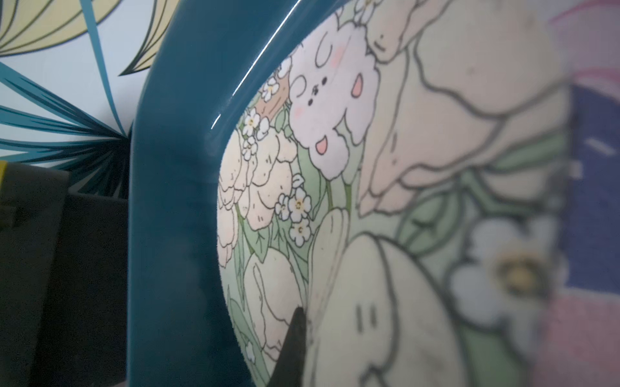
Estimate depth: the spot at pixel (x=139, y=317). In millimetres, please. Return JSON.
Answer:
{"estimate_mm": 130}
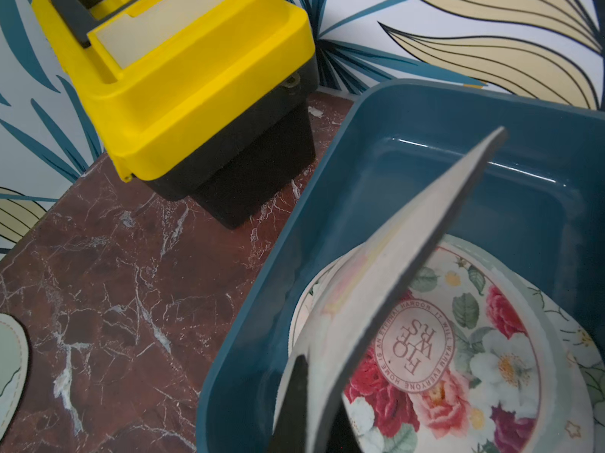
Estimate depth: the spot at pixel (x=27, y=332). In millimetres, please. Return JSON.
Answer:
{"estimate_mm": 316}
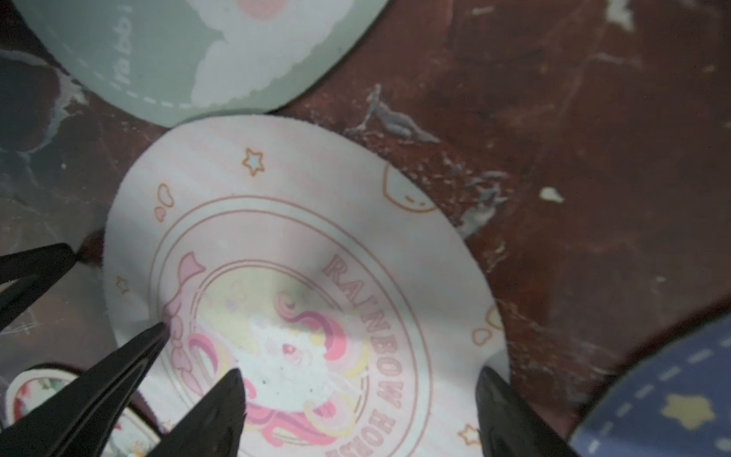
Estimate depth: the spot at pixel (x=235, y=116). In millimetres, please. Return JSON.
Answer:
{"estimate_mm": 95}
